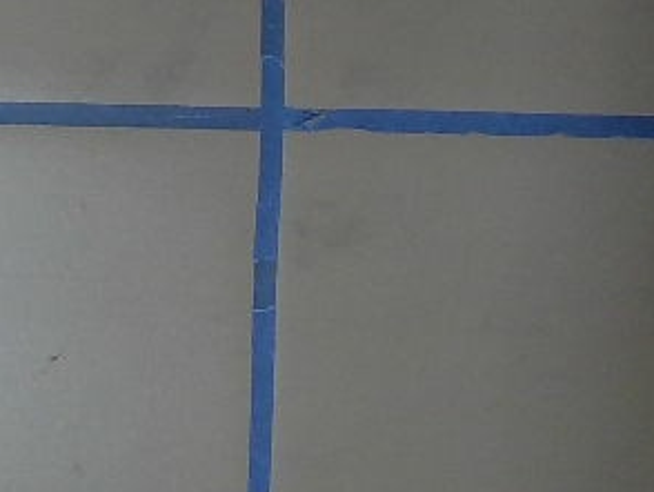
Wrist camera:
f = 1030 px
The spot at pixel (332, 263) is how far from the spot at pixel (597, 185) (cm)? 11.9
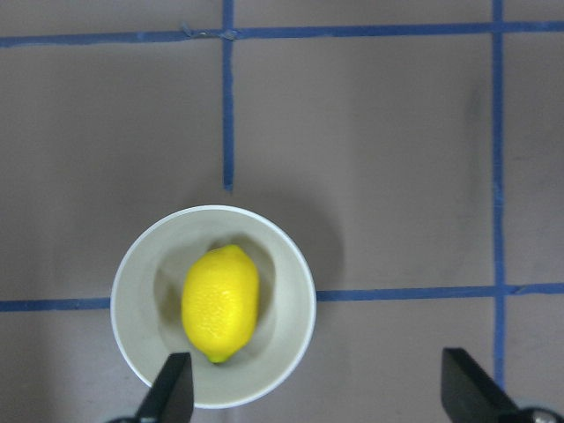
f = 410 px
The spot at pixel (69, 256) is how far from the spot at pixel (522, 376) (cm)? 42.9
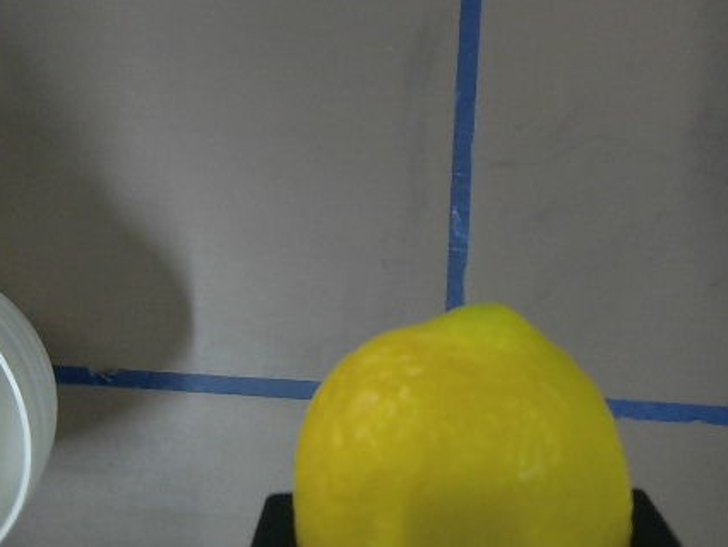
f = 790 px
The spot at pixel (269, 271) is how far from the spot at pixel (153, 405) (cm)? 9.6
